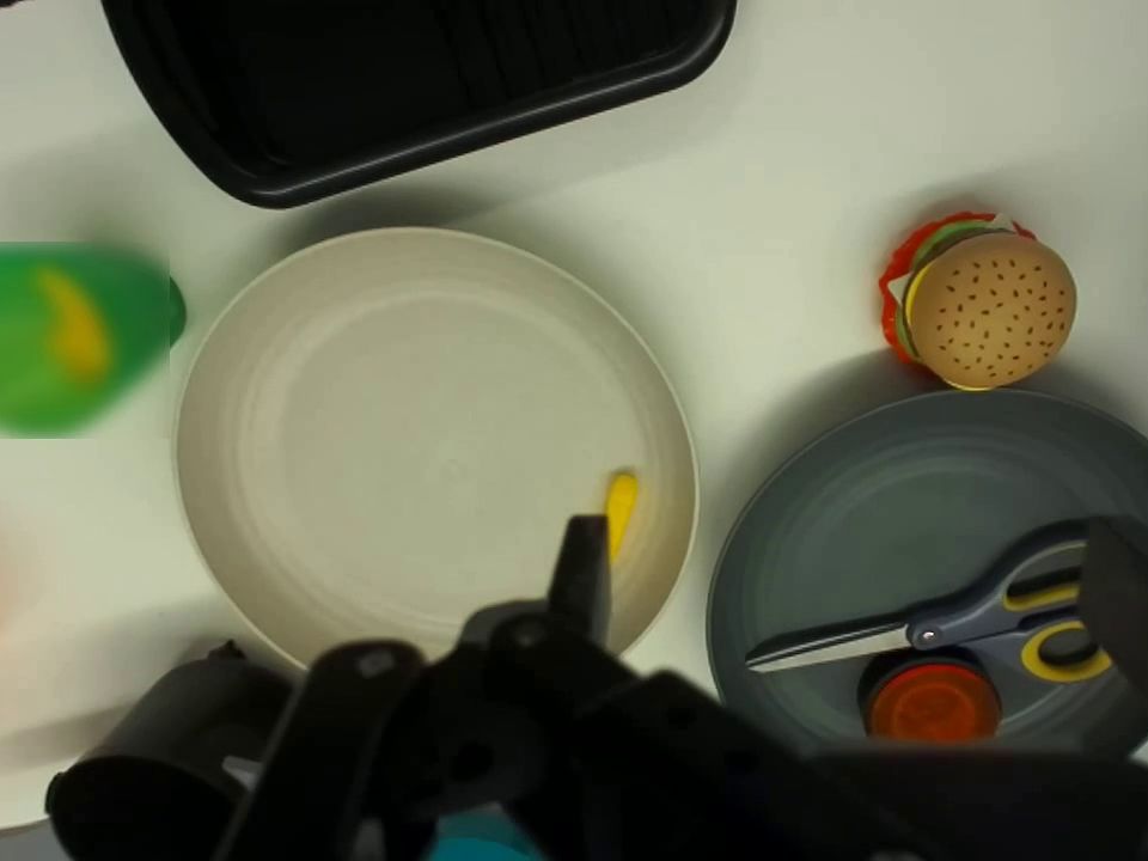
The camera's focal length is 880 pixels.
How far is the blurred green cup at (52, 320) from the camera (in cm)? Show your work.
Actual span ≈ 8.0 cm
Edges: (52, 243), (52, 435)
Apparent span = 435 − 243 = 192 px
Depth = focal length × actual span ÷ apparent span = 880 × 8.0 ÷ 192 = 36.7 cm
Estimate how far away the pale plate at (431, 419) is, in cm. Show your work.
Actual span ≈ 25.1 cm
Edges: (175, 453), (689, 432)
Apparent span = √((689 − 175)² + (453 − 432)²) = 514 px
Depth = focal length × actual span ÷ apparent span = 880 × 25.1 ÷ 514 = 43.0 cm
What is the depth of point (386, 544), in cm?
46.1
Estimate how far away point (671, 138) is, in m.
0.395
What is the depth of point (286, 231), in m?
0.414
